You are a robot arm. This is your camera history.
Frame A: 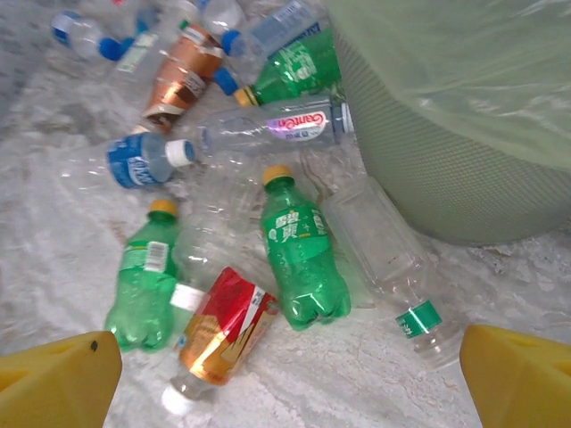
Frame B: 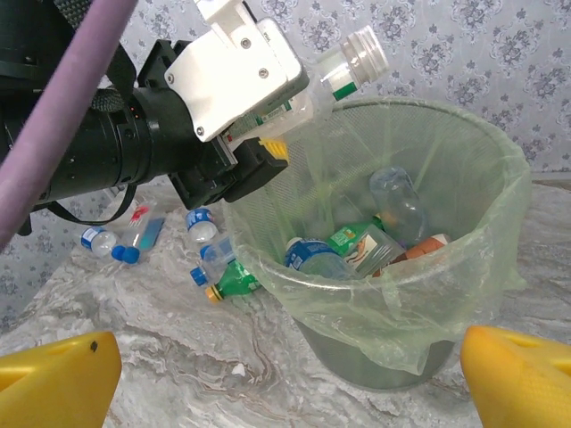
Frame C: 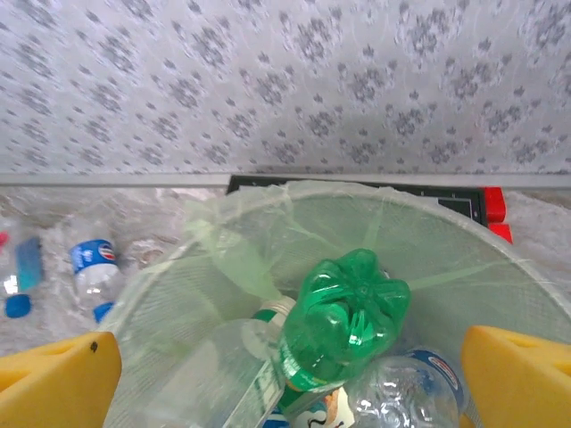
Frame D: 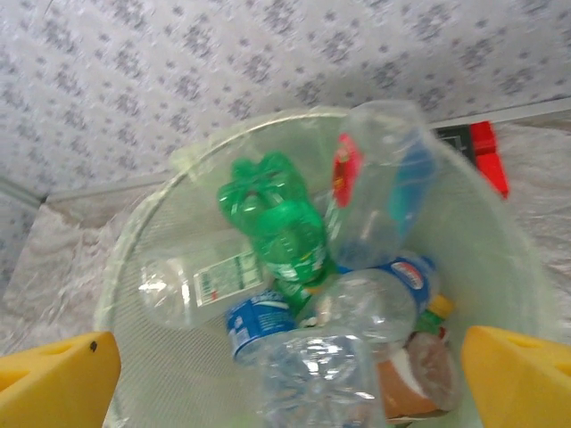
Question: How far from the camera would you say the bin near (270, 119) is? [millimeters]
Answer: 269 millimetres

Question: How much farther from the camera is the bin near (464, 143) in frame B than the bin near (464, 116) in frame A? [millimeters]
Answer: 213 millimetres

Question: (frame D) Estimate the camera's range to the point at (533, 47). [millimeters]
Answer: 446 millimetres

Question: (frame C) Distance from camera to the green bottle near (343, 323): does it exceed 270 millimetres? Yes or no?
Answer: No

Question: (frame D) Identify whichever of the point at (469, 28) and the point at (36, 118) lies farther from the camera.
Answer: The point at (36, 118)

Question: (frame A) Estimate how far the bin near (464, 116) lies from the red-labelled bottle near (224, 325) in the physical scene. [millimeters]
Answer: 239 millimetres

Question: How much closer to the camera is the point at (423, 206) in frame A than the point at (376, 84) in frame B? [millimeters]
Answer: 342 millimetres

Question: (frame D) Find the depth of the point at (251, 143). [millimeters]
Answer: 276 millimetres

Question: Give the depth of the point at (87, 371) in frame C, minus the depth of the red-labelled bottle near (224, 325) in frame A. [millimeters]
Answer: -211 millimetres

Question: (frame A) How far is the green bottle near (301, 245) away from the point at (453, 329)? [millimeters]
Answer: 137 millimetres

